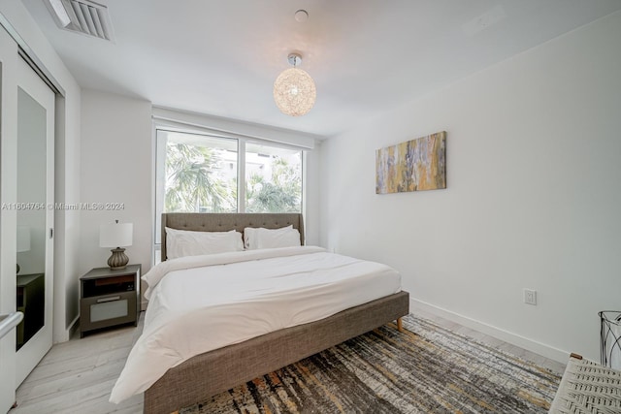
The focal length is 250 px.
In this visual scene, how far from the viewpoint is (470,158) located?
2469mm

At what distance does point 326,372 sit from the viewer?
1.76 m

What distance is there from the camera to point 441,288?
2719mm

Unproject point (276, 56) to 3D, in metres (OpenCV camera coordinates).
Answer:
(-0.29, -1.28, 2.10)

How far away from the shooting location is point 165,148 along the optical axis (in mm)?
3311

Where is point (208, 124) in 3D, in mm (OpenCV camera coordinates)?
(-1417, -1142, 3412)

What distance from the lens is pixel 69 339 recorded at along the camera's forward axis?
2.25 m

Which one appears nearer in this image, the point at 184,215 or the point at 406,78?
the point at 406,78

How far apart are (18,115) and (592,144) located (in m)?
3.99

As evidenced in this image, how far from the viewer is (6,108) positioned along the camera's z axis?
4.77 feet

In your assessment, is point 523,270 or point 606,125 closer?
point 606,125

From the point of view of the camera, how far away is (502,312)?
2.24 metres

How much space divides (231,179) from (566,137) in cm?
368

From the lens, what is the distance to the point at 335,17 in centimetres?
167

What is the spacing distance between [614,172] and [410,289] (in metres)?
2.04

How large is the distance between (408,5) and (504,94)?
4.32 feet

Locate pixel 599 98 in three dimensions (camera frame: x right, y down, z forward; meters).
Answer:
(2.05, -0.77, 1.75)

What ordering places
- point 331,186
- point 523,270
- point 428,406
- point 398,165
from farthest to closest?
point 331,186, point 398,165, point 523,270, point 428,406

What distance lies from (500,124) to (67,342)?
172 inches

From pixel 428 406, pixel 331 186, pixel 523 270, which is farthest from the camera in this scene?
pixel 331 186

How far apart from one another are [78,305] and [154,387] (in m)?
2.15

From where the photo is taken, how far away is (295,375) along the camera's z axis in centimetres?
174
